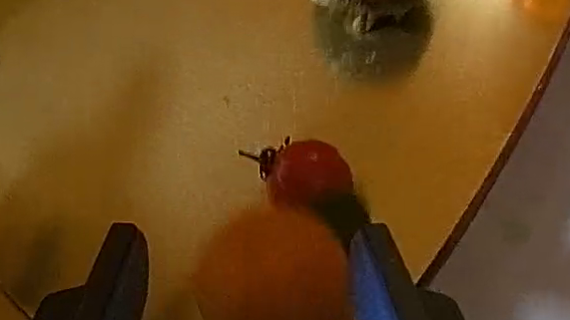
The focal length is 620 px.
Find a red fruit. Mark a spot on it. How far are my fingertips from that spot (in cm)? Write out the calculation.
Where the fingertips would meet: at (253, 244), depth ≈ 12.9 cm
Red fruit: at (301, 173), depth ≈ 17.5 cm
Ahead = object depth − fingertip depth = 17.5 − 12.9 = 4.6 cm
Right of the fingertips ≈ 1.4 cm
Down from the fingertips ≈ -0.8 cm
Straight-line distance = √(ahead² + right² + down²) = √(4.6² + 1.4² + (-0.8)²) = 4.9 cm
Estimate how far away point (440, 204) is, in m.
0.187
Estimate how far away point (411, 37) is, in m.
0.222
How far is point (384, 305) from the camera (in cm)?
9.6
